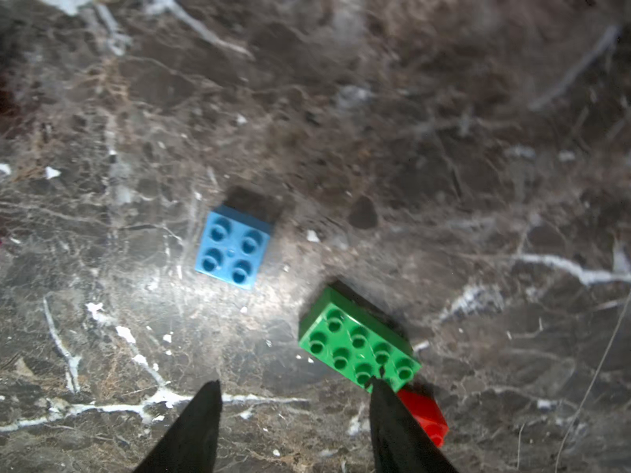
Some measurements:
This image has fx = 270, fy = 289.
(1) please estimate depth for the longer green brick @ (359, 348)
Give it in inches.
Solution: roughly 5.8in
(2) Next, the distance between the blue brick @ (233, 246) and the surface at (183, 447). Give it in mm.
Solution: roughly 84mm
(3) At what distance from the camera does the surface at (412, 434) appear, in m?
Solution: roughly 0.068m
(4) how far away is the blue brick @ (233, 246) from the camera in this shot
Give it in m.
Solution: roughly 0.132m
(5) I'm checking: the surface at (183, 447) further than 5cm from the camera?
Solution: yep
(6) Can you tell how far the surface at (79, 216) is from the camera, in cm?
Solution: roughly 14.3cm
